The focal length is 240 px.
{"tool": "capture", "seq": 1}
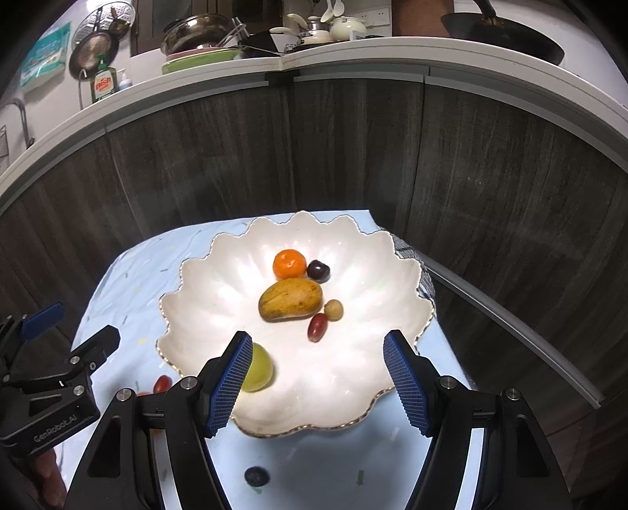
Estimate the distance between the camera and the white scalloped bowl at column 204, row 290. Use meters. The z-distance from the camera to the white scalloped bowl at column 204, row 290 is 0.283 m.
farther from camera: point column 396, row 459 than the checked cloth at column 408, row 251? no
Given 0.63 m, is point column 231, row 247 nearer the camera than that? yes
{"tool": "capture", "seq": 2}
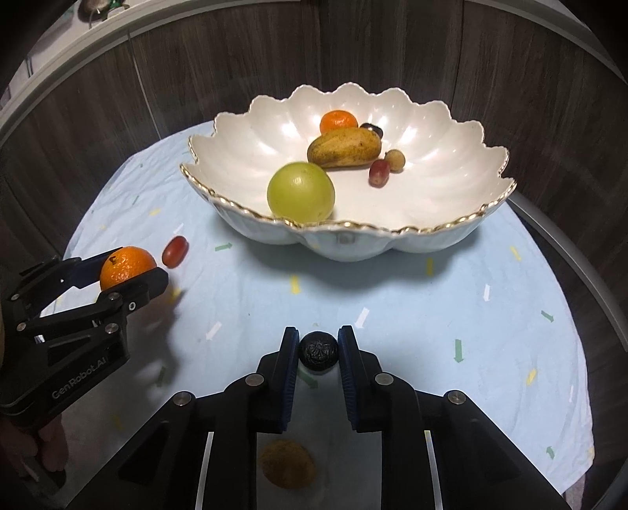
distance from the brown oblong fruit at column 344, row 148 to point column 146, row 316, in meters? The segment joining the brown oblong fruit at column 344, row 148 and point column 146, row 316 has a length of 0.223 m.
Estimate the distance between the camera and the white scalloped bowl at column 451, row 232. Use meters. Judging by eye, the white scalloped bowl at column 451, row 232 is 0.102 m from the camera.
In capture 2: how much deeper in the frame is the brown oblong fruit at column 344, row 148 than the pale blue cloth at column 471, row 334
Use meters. Compared with the pale blue cloth at column 471, row 334, the brown oblong fruit at column 344, row 148 is farther from the lens by 0.074 m.
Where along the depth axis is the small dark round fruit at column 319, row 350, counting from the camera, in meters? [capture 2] The camera is separated from the small dark round fruit at column 319, row 350 by 0.110 m.
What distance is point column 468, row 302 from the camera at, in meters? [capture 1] The picture puts point column 468, row 302 at a depth of 0.387 m.
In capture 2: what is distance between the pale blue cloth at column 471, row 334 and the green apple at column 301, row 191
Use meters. The 3D distance between the pale blue cloth at column 471, row 334 and the green apple at column 301, row 191 comes to 0.145 m.
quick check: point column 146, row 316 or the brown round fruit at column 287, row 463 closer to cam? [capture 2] Out of point column 146, row 316 and the brown round fruit at column 287, row 463, closest to the camera is the brown round fruit at column 287, row 463.
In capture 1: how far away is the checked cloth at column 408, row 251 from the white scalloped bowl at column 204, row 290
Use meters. The straight-line distance between the white scalloped bowl at column 204, row 290 and the checked cloth at column 408, row 251 is 0.307 m.
